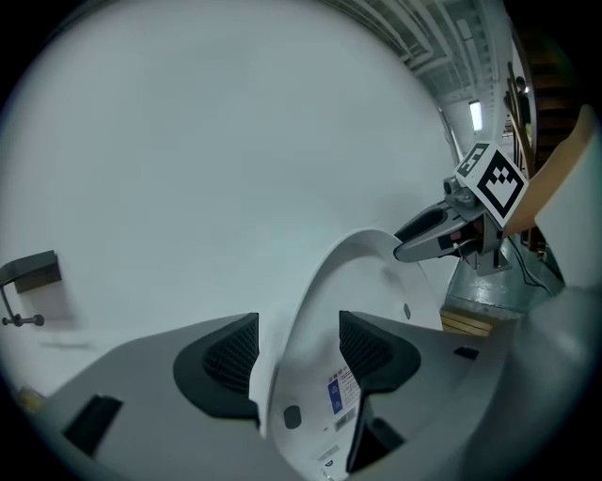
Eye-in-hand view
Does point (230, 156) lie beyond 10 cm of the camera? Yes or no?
Yes.
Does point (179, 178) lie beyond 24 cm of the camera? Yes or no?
No.
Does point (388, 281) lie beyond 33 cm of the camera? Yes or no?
No.
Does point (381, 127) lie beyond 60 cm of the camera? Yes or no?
No.
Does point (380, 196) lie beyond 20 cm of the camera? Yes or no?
Yes.
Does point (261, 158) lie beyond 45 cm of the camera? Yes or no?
No.
